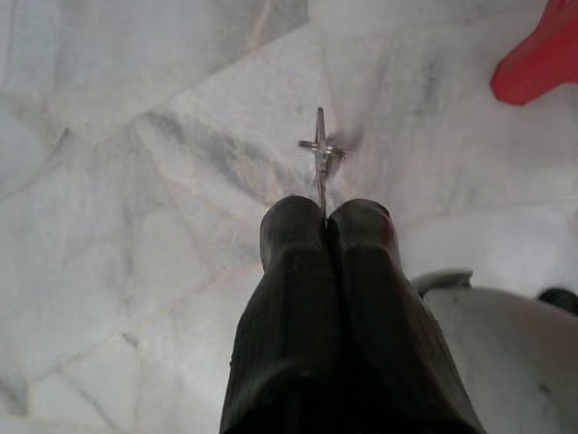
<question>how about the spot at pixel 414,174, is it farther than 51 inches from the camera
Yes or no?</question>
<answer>no</answer>
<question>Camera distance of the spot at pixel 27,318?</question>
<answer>27.8 inches</answer>
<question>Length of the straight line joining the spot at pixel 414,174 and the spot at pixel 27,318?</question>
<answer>28.3 inches</answer>
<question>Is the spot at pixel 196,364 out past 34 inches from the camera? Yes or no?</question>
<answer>no</answer>
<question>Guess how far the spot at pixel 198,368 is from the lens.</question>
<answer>26.1 inches</answer>
